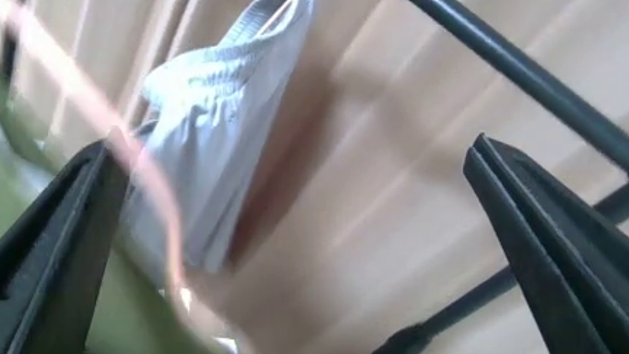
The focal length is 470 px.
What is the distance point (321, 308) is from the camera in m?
0.932

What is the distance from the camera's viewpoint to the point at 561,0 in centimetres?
49.2

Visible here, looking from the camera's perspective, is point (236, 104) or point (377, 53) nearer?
point (236, 104)

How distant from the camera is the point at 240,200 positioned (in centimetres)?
86.5

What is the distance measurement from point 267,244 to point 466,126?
0.442 m

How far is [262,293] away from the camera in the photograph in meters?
0.988

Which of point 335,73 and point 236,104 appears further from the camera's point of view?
point 335,73

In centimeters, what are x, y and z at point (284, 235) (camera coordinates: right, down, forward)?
(-5.6, 10.7, 86.6)

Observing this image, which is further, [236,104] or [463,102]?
[463,102]

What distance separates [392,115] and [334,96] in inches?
3.38

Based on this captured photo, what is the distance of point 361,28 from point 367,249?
0.366 meters

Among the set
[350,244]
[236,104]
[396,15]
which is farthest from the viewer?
[350,244]

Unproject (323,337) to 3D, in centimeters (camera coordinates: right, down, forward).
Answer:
(1.7, 32.8, 97.6)

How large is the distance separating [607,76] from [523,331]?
413 millimetres

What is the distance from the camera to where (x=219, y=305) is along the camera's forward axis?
1.085m

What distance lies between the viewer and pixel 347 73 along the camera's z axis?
64.6 cm

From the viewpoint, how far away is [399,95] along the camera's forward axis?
0.631 meters

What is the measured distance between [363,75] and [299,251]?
1.211 ft

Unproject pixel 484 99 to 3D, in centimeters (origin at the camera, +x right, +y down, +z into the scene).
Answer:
(20.2, -9.3, 58.8)

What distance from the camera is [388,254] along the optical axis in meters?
0.786

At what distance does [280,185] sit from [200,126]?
1.467 ft

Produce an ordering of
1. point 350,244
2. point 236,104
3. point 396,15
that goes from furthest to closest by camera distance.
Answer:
1. point 350,244
2. point 396,15
3. point 236,104

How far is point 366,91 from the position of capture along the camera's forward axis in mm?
648
